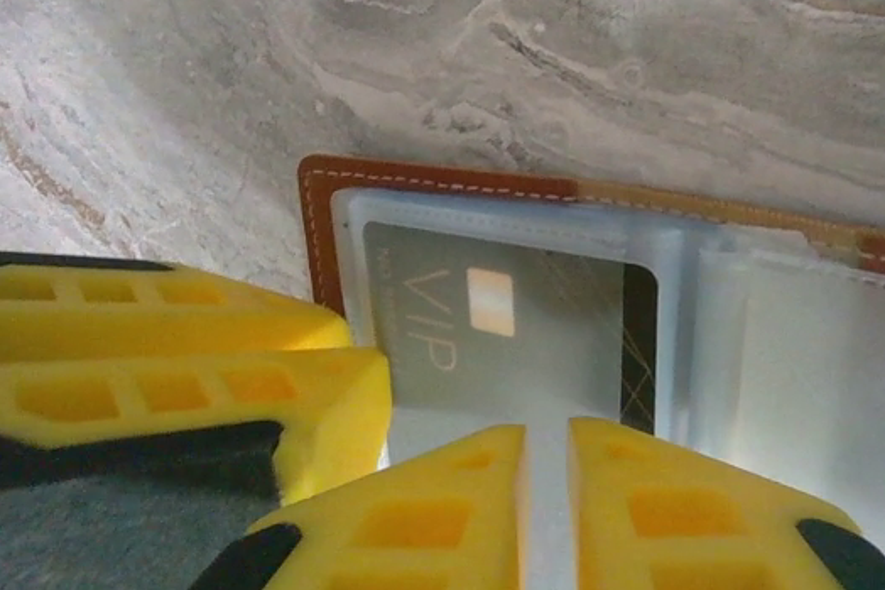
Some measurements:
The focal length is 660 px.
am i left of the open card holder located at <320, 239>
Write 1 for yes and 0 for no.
0
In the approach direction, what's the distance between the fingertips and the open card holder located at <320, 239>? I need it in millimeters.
49
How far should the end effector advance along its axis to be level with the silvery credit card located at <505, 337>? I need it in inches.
0.7
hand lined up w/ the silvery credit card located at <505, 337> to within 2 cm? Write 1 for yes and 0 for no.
1
